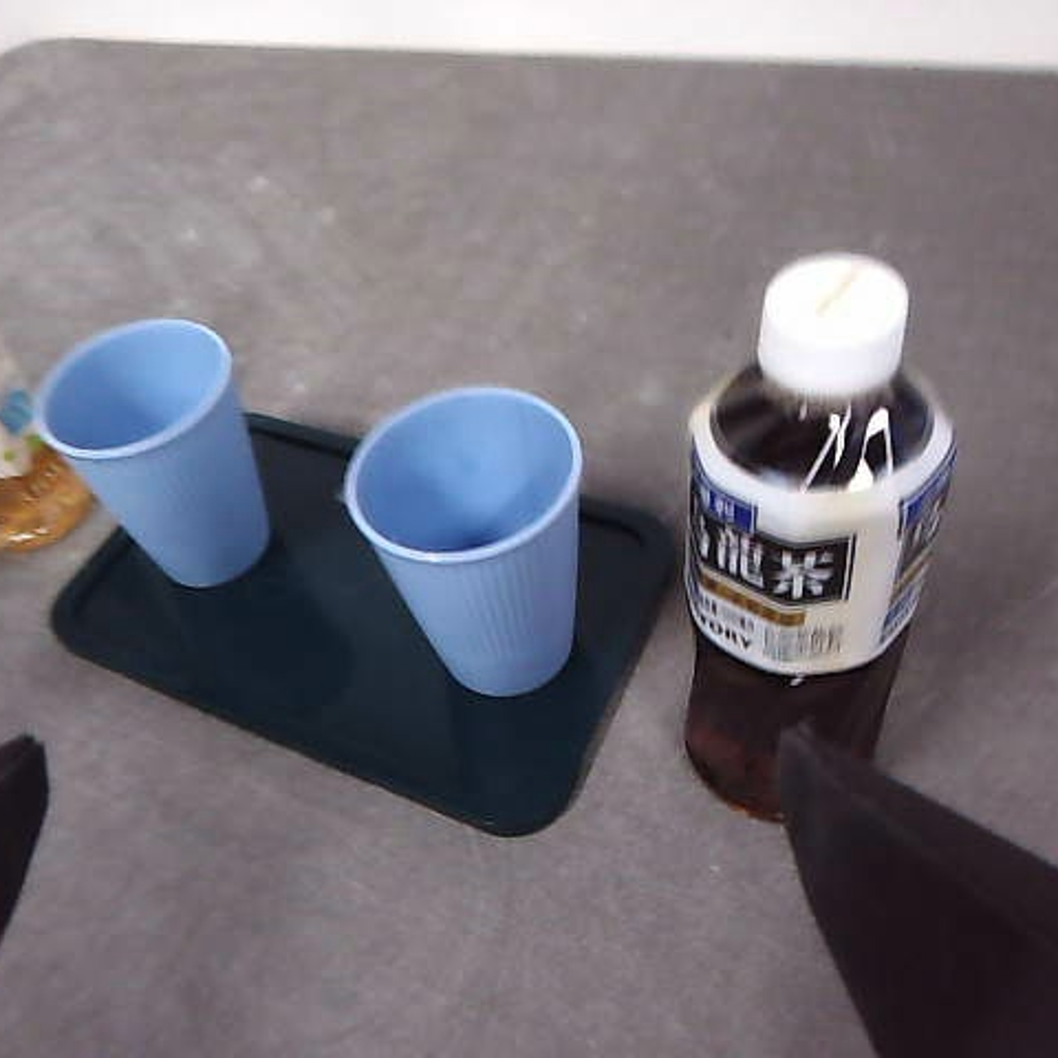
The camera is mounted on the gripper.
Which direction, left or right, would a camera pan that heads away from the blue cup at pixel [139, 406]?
Right
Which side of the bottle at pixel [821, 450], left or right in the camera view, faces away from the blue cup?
Right
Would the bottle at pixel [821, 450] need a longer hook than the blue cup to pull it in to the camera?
No
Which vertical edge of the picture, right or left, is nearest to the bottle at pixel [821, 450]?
Right
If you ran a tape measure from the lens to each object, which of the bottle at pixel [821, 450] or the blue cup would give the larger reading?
The blue cup
